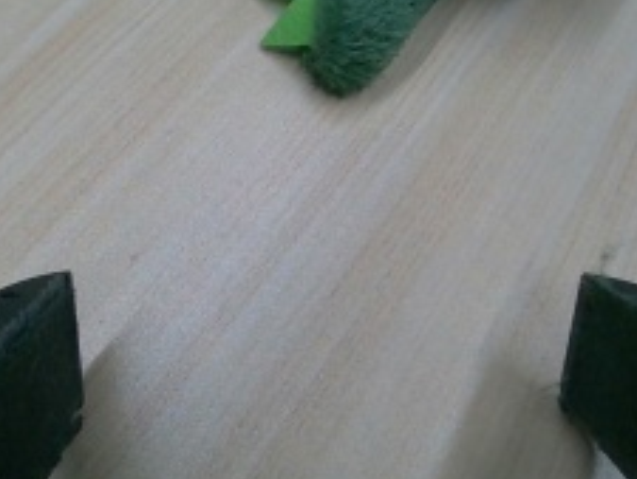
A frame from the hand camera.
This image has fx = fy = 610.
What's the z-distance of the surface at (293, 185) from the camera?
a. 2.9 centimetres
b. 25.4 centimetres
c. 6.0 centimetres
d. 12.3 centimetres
d. 12.3 centimetres

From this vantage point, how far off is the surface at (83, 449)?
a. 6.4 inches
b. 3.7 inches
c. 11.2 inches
b. 3.7 inches

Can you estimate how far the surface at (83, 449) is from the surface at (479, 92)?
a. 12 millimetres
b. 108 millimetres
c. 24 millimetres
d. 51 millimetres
b. 108 millimetres

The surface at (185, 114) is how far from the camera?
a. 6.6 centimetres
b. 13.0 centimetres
b. 13.0 centimetres

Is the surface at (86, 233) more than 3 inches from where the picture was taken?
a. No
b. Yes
b. Yes

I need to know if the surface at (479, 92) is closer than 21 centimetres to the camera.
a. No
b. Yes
b. Yes

